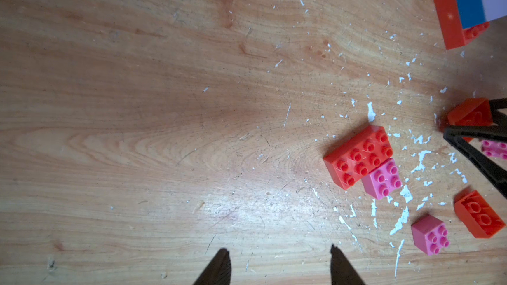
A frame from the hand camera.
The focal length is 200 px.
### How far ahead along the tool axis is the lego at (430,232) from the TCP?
around 4.0 inches

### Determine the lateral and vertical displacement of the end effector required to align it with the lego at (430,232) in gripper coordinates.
7.2 inches to the right, 4.1 inches down

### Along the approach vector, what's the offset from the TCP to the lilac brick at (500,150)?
around 5.8 inches

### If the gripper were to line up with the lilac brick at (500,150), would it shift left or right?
right

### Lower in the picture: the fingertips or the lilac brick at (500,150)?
the fingertips

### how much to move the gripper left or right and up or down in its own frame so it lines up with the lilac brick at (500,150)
10.7 inches to the right, 0.9 inches down

